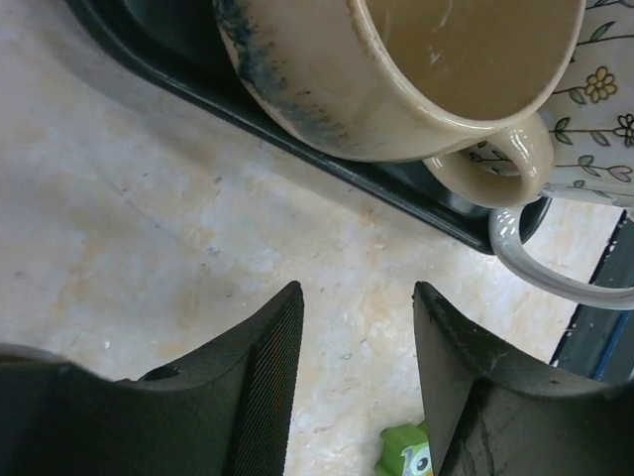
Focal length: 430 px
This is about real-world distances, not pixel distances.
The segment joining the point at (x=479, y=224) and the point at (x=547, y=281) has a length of 5.1 centimetres.
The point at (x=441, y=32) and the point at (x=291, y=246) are 10.4 centimetres apart.
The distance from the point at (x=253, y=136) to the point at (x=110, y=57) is 5.3 centimetres.
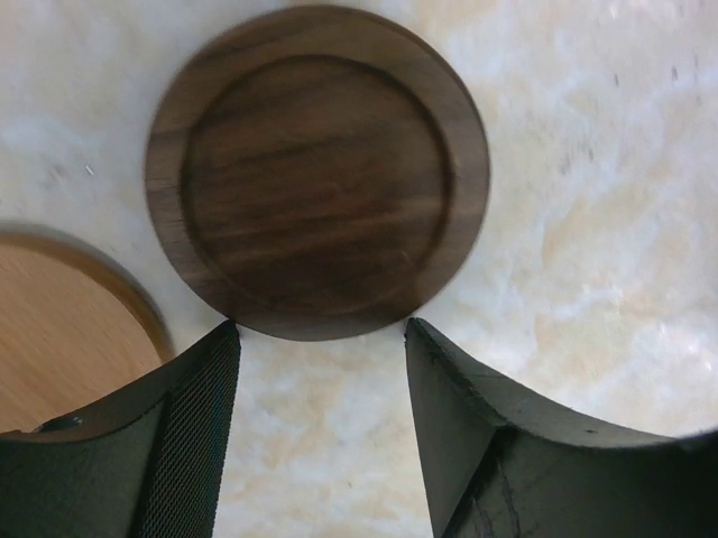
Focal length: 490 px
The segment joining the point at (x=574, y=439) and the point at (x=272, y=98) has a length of 9.5 centimetres.
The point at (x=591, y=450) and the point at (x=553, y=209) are 9.9 centimetres apart.
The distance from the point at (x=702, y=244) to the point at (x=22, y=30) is 18.9 centimetres.
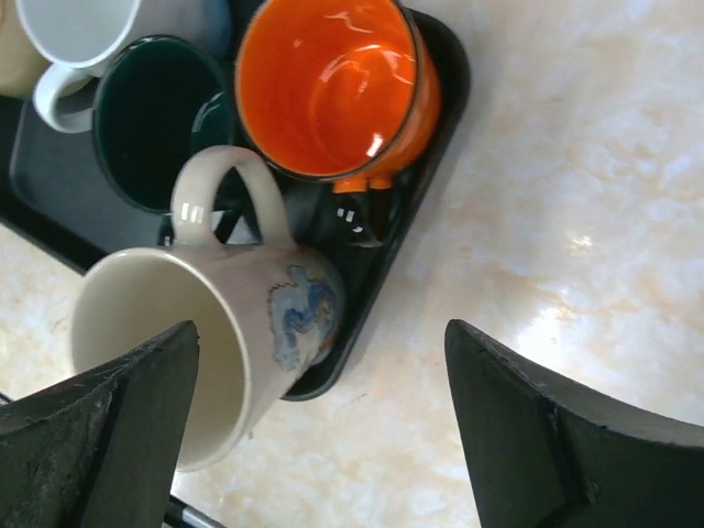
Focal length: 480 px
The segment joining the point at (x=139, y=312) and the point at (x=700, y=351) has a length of 28.3 centimetres.
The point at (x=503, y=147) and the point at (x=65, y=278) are 35.0 centimetres apart.
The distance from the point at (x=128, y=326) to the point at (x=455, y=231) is 18.3 centimetres.
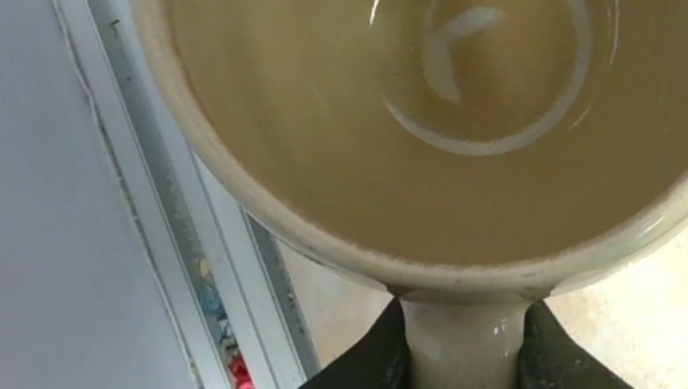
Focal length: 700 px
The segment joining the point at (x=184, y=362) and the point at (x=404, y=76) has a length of 13.4 centimetres.
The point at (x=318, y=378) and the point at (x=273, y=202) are 2.5 centimetres apart.
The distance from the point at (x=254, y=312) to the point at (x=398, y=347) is 13.0 centimetres.
